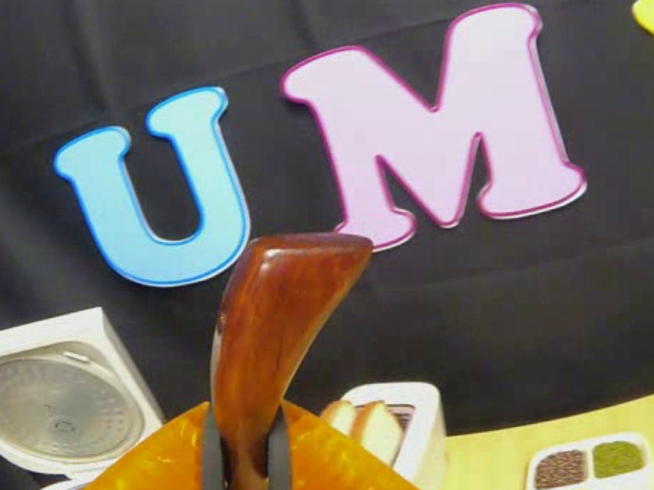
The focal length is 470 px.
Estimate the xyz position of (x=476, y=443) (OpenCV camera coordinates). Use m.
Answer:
(0.229, 0.327, 0.588)

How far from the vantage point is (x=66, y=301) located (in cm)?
74.7

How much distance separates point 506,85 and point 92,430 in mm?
688

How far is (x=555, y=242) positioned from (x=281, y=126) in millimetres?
426

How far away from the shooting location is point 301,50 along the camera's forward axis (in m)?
0.569

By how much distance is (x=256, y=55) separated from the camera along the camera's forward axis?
0.582 meters

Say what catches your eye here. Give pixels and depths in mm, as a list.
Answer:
- spoon handle [261,374]: 113 mm

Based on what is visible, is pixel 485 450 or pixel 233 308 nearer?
pixel 233 308

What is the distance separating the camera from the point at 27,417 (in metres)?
0.405

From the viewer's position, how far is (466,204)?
1.964ft

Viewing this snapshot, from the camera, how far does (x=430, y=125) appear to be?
57.1 cm

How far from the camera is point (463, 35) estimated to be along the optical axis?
0.522m

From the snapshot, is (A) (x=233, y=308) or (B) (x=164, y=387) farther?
(B) (x=164, y=387)

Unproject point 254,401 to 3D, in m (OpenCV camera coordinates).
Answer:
(-0.017, 0.048, 0.115)

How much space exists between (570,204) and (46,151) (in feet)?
2.740

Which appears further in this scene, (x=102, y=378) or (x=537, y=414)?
(x=537, y=414)

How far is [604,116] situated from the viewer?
0.519 metres

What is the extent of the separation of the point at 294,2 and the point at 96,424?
654 mm
